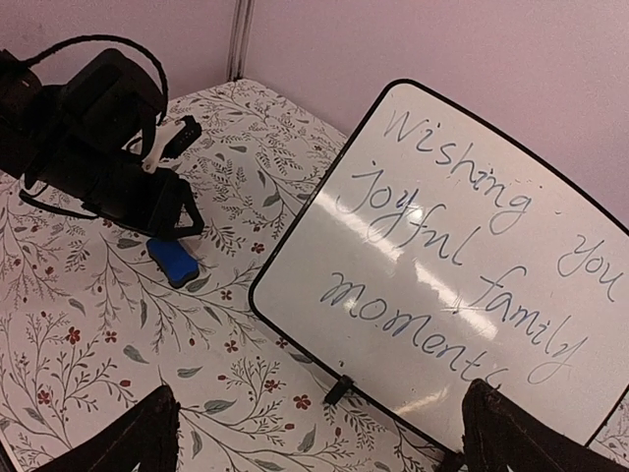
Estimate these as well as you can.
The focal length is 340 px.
- Distance between end-effector fingertips and the blue eraser?
- 0.310 meters
- How far past the fingertips, in the pointing direction, is the whiteboard located at column 444, row 261?
- 0.196 meters
- Relative to the gripper, how far over to the left or right is the whiteboard located at column 444, row 261?
- 0.120 meters right
